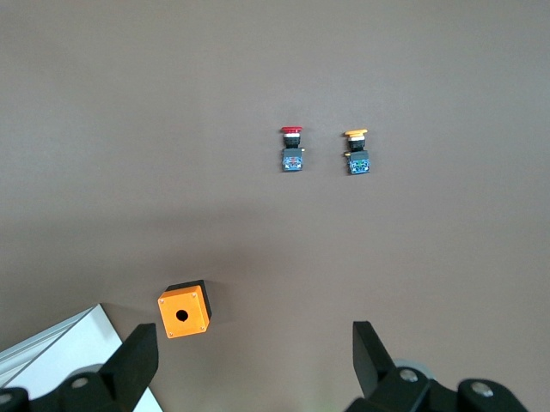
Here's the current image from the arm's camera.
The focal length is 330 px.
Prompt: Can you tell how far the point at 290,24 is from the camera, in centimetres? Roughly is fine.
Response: 57 centimetres

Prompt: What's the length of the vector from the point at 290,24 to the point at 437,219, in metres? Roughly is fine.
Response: 0.45 metres

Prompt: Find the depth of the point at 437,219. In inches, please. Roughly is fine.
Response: 25 inches

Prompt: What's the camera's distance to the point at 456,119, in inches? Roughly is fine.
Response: 24 inches

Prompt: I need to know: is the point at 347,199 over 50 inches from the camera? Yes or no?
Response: No

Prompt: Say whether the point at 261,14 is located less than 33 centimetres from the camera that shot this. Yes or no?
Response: No

